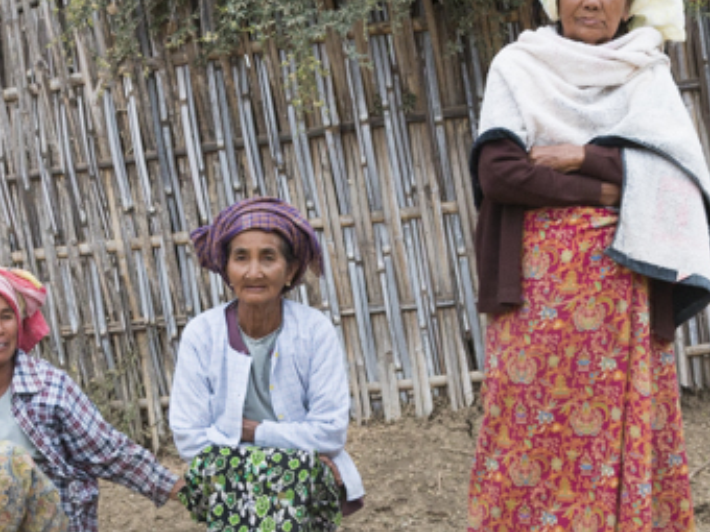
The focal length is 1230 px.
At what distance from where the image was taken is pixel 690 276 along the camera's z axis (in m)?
2.71

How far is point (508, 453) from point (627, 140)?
75cm

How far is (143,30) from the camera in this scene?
15.3 feet

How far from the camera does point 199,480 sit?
3.19 m

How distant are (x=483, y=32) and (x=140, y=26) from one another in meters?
1.32

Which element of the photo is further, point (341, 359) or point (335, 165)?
point (335, 165)

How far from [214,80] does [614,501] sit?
2.47m

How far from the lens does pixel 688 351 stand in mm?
4357

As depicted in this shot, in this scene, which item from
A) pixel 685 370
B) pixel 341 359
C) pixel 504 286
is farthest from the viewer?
pixel 685 370

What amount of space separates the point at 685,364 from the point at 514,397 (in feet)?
5.79

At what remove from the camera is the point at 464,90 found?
437 centimetres

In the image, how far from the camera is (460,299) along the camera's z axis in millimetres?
4431

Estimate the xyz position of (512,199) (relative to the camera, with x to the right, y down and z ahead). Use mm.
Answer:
(353, -151, 2765)

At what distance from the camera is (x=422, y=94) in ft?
14.3

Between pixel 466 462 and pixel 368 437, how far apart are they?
1.23 ft

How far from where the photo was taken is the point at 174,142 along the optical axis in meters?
4.67

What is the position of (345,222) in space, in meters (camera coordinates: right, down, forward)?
(-0.04, -0.16, 4.48)

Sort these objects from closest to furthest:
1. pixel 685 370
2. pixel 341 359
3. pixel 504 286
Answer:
pixel 504 286 → pixel 341 359 → pixel 685 370

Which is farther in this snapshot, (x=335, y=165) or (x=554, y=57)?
(x=335, y=165)

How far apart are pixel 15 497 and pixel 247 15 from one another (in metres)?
1.87

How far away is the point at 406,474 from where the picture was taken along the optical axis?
4.17 meters

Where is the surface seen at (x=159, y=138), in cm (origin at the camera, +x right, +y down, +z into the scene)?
(-75, -49, 468)
